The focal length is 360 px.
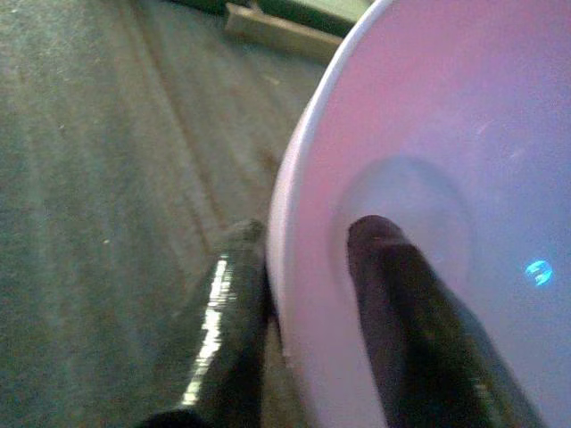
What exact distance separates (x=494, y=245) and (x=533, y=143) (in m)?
0.041

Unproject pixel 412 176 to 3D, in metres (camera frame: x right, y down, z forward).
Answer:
(0.046, -0.012, 0.130)

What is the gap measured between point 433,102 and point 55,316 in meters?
0.129

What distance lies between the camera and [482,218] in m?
0.140

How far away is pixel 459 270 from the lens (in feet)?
0.459

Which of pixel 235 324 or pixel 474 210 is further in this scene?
pixel 474 210

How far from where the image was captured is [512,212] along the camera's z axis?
141 mm

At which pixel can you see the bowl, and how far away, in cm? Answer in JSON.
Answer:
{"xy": [465, 161], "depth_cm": 13.6}

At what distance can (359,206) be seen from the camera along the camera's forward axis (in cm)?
12.1

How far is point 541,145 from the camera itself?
0.136 meters

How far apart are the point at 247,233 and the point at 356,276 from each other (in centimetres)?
2.8

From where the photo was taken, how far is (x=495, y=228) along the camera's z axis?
0.463ft

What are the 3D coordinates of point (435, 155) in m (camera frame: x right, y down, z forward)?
(0.055, -0.020, 0.132)

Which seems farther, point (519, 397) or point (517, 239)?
point (517, 239)

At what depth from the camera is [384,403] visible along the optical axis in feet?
0.233

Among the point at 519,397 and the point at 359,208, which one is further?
the point at 359,208

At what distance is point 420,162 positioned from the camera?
130mm

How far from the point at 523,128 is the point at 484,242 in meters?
0.045
